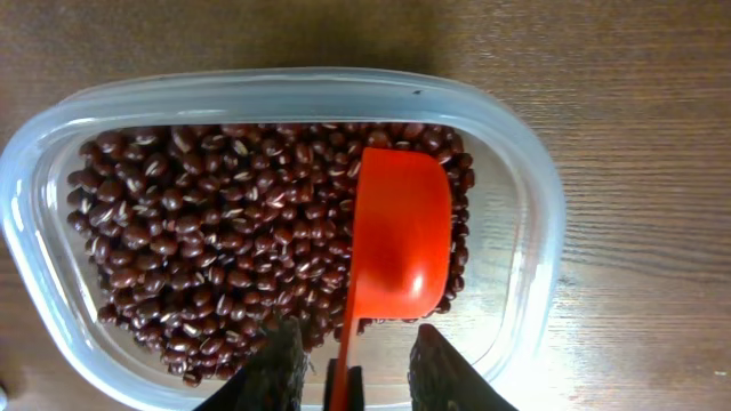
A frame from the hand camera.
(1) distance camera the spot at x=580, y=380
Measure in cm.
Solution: I'd estimate 22.2 centimetres.
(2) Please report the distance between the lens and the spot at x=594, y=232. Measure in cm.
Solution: 18.3 centimetres from the camera.
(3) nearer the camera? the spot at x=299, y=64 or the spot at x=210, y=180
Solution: The spot at x=210, y=180 is closest.
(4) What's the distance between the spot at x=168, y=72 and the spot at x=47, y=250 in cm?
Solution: approx 8.6 centimetres
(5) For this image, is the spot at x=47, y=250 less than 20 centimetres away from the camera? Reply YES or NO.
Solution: YES.
